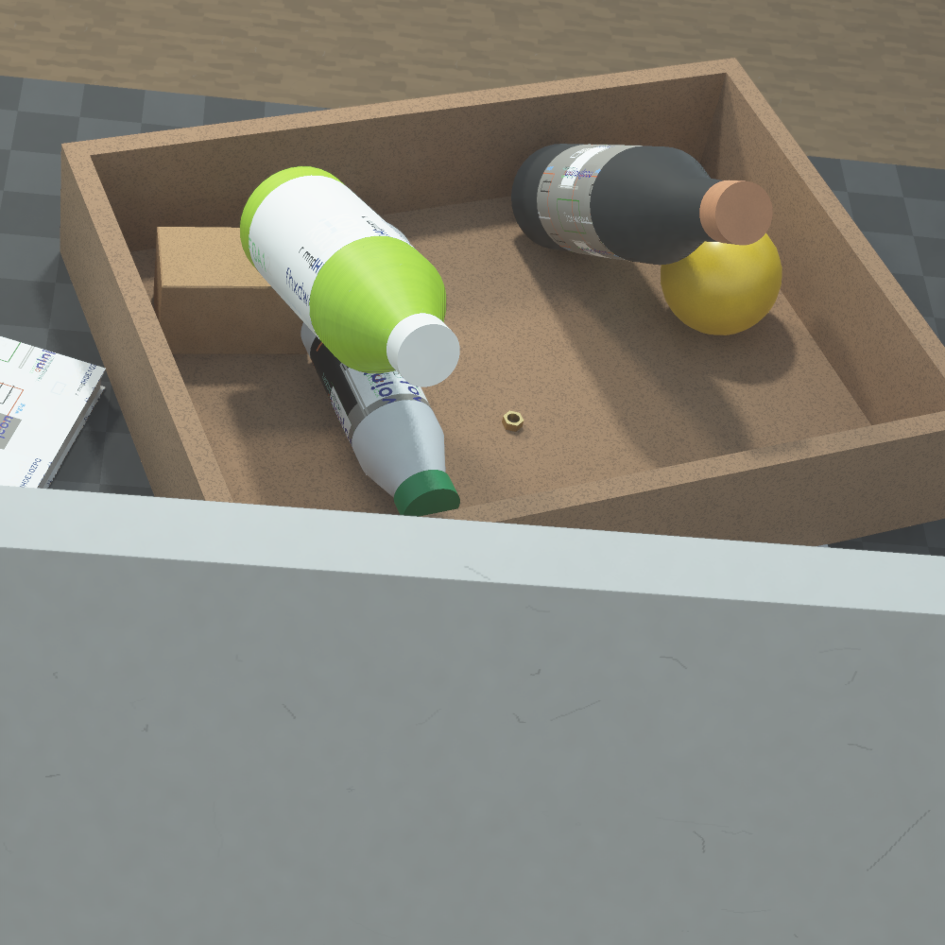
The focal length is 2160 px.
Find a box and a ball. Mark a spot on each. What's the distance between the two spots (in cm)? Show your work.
Box: at (218, 297), depth ≈ 110.9 cm
Ball: at (723, 285), depth ≈ 116.1 cm
Difference in the image plane ≈ 26.5 cm
Depth difference = 116.1 − 110.9 = 5.2 cm
Straight-line distance = √(difference in the image plane² + depth difference²) = √(26.5² + 5.2²) = 27.0 cm
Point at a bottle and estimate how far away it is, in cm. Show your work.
Position in the image: (350, 276)
Edges: (308, 326), (399, 235)
Apparent span = √((399 − 308)² + (326 − 235)²) = 129 px
True span ≈ 6.0 cm
Distance from the camera = focal length × true span ÷ apparent span = 2160 × 6.0 ÷ 129 = 100.5 cm
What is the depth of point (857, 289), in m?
1.166
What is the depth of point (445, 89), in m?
2.345
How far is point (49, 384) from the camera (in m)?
1.092
